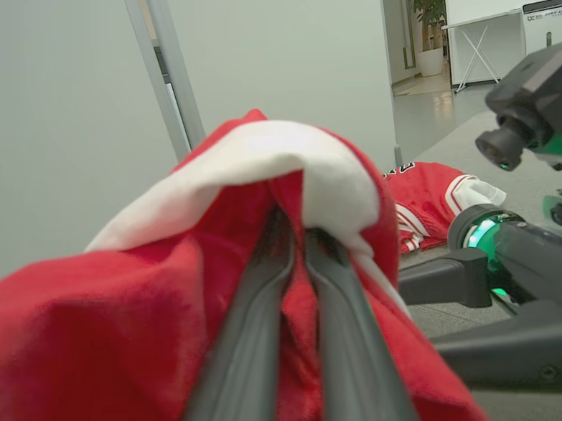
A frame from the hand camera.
Which is nearer to the camera, would you say: point (464,20) or point (428,123)?
Answer:
The nearer one is point (428,123).
Which object lies further away from the lens, point (514,24) or point (438,220)?
Answer:
It would be point (514,24).
Which is farther away in this picture, point (466,5) or point (16,174)?
Answer:
My answer is point (466,5).
Find the depth of point (354,247).
Answer:
Around 0.3ft.
what is distance between point (438,220) and point (466,5)
Answer:
They're about 11.7ft apart.
Could you tell me how far apart point (464,20) and point (16,174) really are?
Answer:
About 12.5ft.
distance point (514,24) and point (354,247)
Answer:
I'd say 12.7ft.
